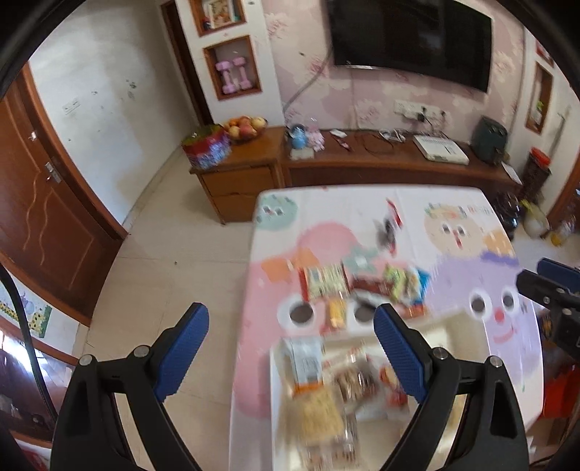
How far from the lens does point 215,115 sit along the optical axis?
1.198 meters

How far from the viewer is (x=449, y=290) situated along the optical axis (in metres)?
0.341

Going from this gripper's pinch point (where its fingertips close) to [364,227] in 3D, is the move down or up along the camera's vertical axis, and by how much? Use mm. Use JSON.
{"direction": "up", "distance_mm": 73}

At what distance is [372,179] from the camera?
1.171m

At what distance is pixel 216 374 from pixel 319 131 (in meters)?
1.551

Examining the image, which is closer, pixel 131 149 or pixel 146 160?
pixel 131 149

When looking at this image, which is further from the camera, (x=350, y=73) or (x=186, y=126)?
(x=186, y=126)

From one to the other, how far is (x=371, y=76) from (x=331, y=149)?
55.9cm

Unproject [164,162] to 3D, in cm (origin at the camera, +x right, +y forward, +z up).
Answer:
(-138.8, 208.9, 92.5)

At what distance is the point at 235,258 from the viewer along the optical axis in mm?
1279

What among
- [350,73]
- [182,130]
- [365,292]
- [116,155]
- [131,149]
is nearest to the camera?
[365,292]

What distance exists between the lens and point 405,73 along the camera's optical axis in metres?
0.905

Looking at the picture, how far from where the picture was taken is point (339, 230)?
0.465 meters

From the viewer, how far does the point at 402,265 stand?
0.393m

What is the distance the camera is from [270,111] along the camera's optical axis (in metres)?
1.176

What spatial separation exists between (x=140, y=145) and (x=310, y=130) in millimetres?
1706

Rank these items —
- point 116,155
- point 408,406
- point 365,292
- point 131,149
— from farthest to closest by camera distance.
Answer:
point 131,149
point 116,155
point 365,292
point 408,406

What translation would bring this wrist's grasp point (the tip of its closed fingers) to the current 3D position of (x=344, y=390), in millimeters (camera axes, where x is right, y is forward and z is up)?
(80, 130, -171)

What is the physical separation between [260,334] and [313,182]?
106.9cm

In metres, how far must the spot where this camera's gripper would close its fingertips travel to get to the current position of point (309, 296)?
0.266

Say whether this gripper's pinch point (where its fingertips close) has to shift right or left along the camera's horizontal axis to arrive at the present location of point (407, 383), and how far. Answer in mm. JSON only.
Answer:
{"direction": "right", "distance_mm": 48}

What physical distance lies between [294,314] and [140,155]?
2252 millimetres

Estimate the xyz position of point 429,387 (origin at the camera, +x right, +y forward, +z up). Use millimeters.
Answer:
(48, 53, -48)

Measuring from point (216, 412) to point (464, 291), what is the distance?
1065 mm

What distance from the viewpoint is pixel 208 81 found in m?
0.999

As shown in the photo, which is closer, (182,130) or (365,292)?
(365,292)

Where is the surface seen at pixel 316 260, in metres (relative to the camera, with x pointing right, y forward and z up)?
(0.054, 0.431, -0.029)
